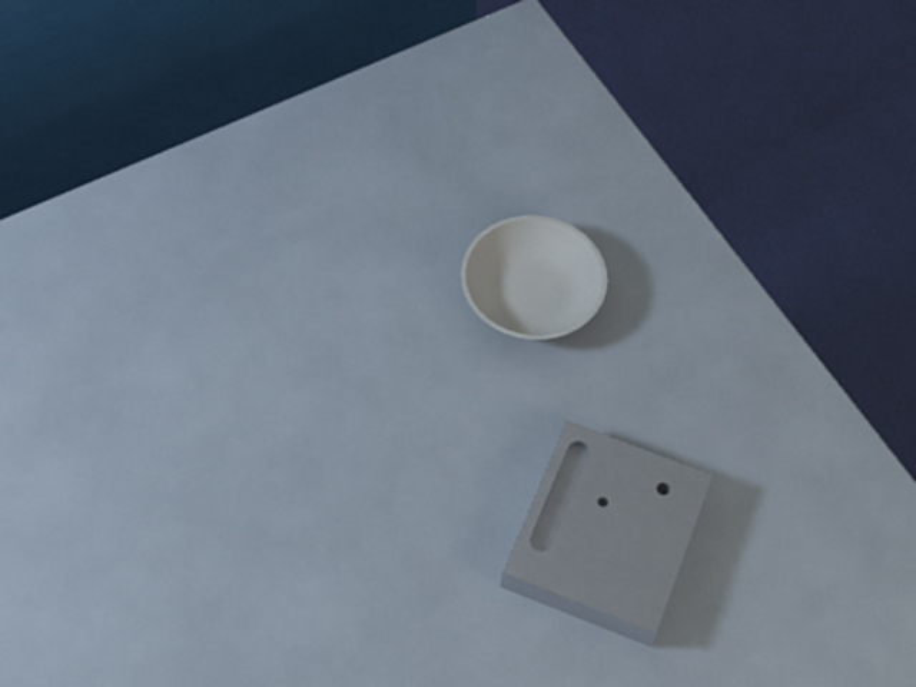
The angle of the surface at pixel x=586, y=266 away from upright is 41°.
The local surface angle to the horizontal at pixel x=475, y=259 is 53°.
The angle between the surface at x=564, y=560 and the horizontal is 0°.
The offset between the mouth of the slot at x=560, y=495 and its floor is 0.7 centimetres.
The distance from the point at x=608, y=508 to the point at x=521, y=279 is 18.7 centimetres.
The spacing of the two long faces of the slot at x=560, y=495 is 1.4 centimetres.
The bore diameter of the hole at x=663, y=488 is 0.9 centimetres.
